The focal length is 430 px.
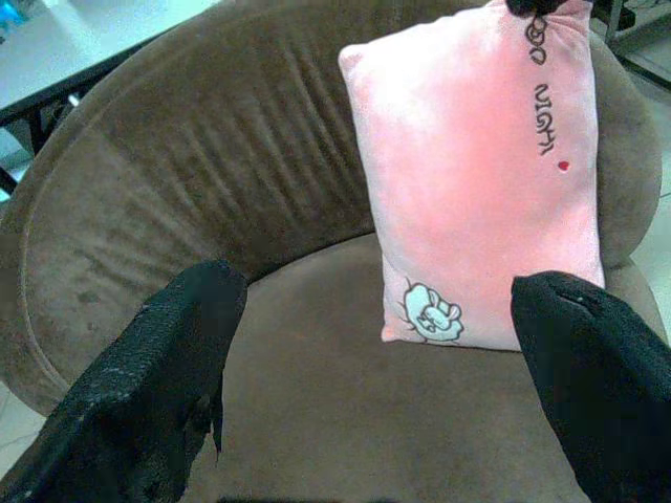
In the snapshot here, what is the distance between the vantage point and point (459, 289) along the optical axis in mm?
471

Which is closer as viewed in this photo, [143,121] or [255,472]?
[255,472]

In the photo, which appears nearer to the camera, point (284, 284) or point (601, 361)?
point (601, 361)

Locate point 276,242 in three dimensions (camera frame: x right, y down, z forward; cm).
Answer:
(-10.5, -1.6, 70.7)

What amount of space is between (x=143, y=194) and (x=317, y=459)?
0.43 m

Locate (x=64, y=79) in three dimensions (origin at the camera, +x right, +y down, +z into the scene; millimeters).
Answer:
(-454, -286, 699)

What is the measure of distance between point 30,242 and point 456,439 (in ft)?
1.89

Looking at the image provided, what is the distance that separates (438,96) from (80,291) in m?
0.50

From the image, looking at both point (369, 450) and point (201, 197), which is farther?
point (201, 197)

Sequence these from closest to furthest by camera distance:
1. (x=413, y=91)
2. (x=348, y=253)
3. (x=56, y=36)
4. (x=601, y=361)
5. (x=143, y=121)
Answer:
1. (x=601, y=361)
2. (x=413, y=91)
3. (x=143, y=121)
4. (x=348, y=253)
5. (x=56, y=36)

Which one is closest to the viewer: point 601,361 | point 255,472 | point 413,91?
point 601,361

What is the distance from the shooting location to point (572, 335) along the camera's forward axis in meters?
0.08

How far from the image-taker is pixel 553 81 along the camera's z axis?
0.38 m

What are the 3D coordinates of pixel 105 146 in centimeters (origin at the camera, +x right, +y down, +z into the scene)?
(-32.9, -14.9, 59.6)

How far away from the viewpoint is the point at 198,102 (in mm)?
603

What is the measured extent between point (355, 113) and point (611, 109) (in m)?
0.27

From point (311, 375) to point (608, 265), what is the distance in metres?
0.41

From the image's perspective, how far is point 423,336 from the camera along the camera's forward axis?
535mm

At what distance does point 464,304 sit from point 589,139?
205mm

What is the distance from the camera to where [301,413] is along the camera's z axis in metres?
0.54

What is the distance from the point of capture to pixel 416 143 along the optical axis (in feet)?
1.44

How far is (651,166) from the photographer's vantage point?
44.8 centimetres

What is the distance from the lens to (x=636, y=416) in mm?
63
